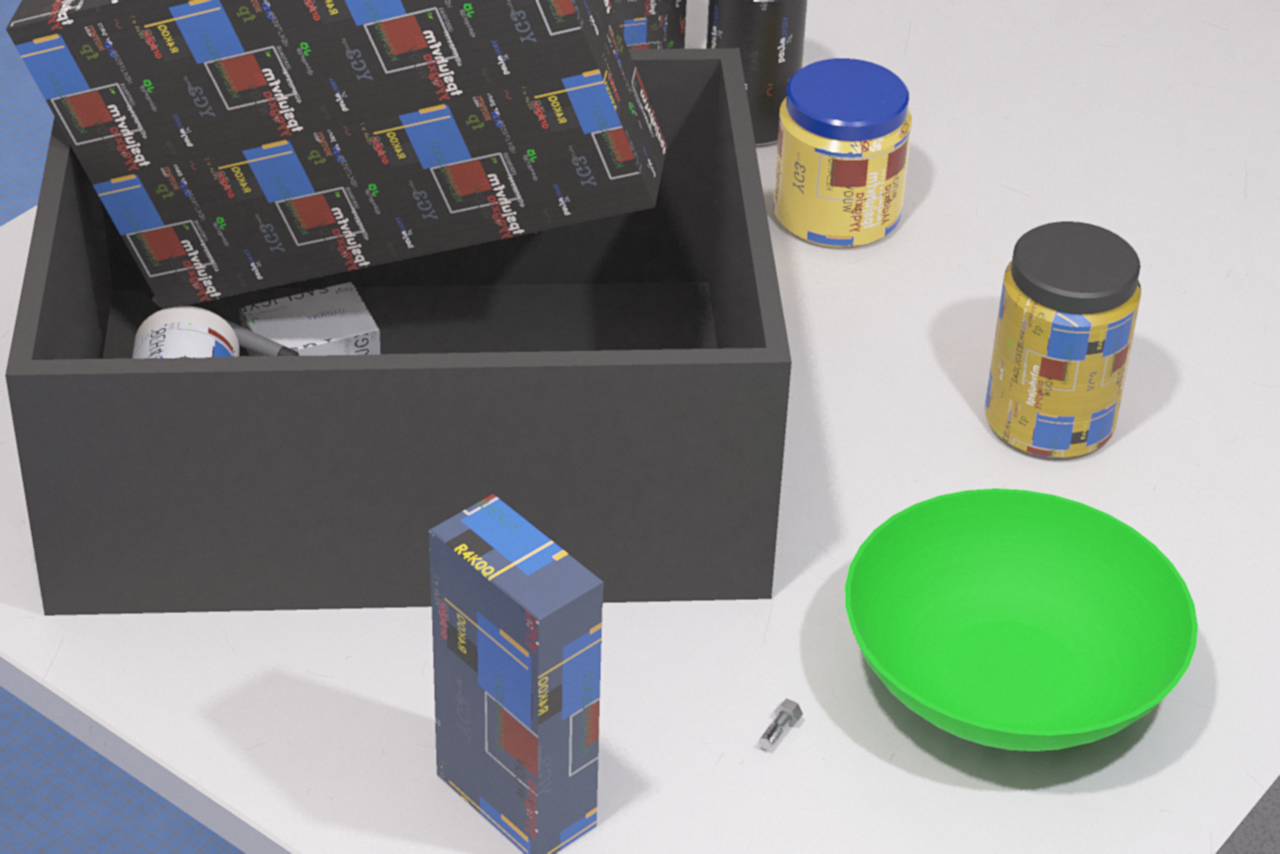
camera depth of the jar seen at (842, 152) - 1.67 metres
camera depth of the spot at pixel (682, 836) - 1.34 metres
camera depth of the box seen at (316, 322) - 1.60 metres
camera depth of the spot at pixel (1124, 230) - 1.75 metres
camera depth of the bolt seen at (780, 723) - 1.39 metres
